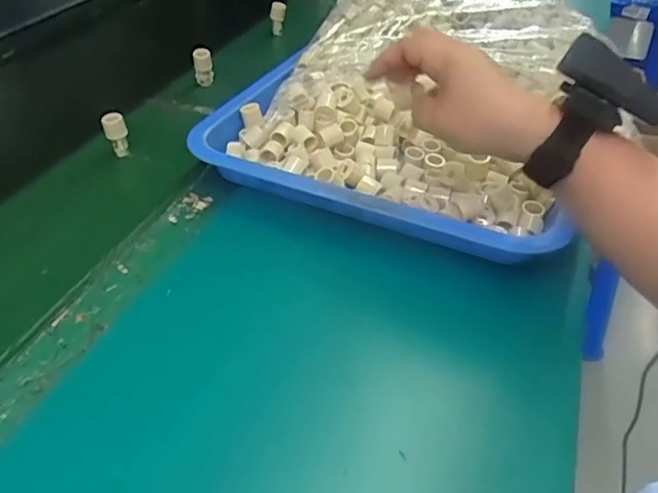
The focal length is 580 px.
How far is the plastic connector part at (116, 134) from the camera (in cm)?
57.9
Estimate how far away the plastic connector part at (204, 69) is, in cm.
71.2
